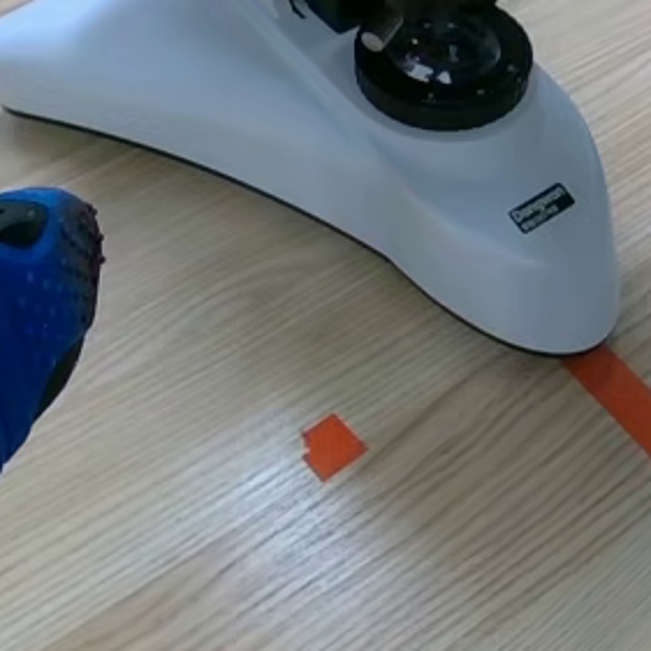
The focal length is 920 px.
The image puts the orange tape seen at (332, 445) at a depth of 32.8 cm.
